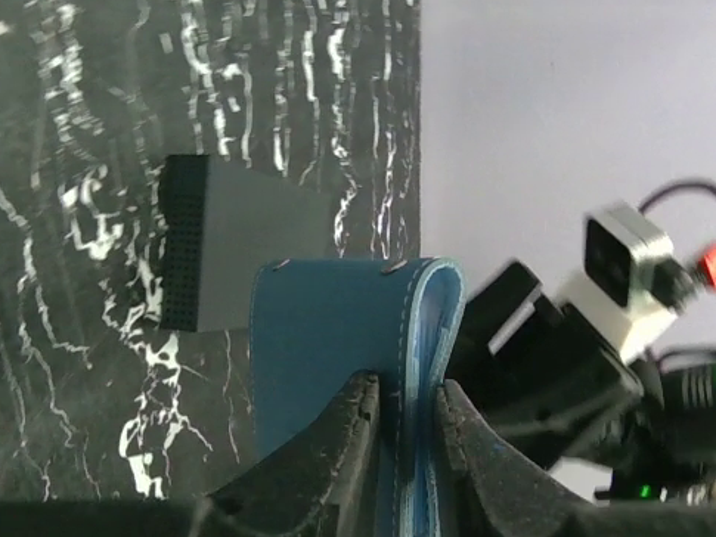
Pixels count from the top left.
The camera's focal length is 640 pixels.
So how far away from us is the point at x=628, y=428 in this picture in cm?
34.6 centimetres
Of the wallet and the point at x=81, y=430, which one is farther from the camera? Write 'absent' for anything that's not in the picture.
the point at x=81, y=430
